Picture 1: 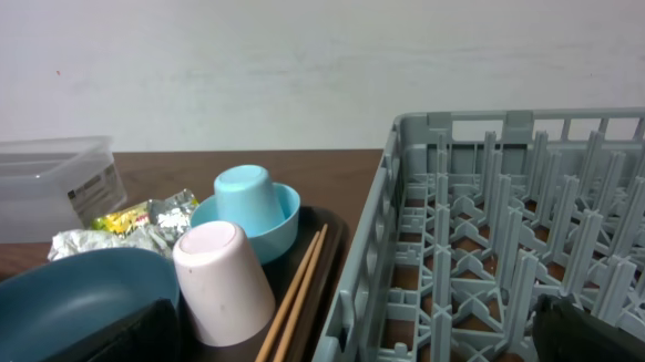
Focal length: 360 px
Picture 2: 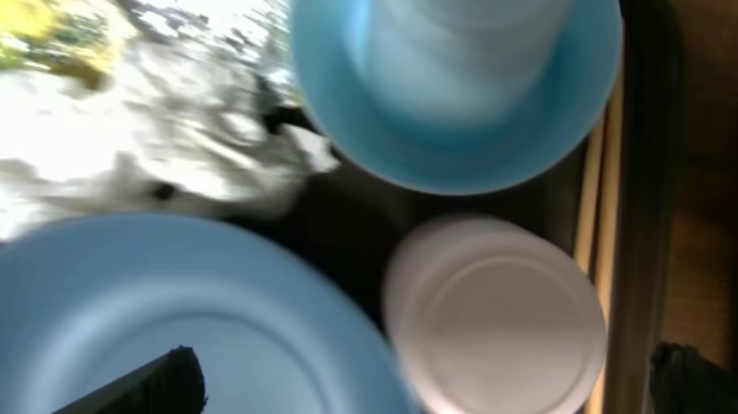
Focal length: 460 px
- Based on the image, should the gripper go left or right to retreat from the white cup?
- Left
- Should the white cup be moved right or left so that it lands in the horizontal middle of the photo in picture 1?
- Right
